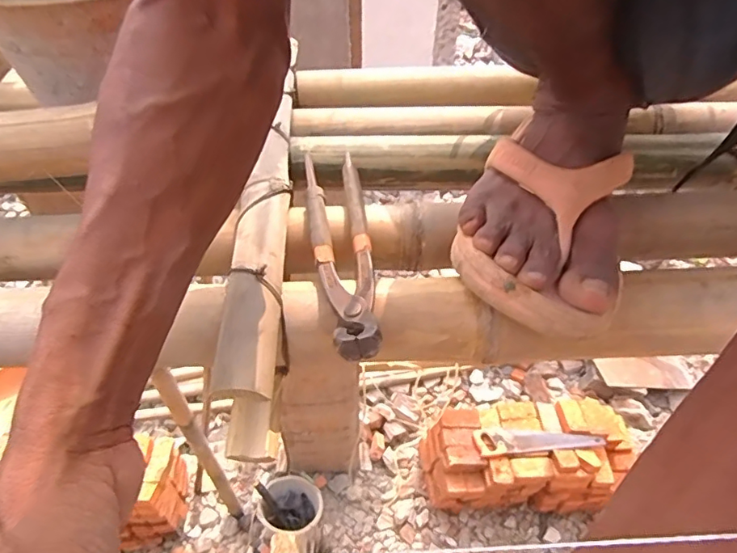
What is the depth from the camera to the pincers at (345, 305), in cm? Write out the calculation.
Edges: (310, 154), (344, 359)
Actual size across the line of sight: about 15.1 cm
Apparent size = sqrt((344 - 310)^2 + (359 - 154)^2) = 208 px
Focal length: about 520 px
Depth = focal length * actual size / apparent size = 520 * 15.1 / 208 = 37.8 cm
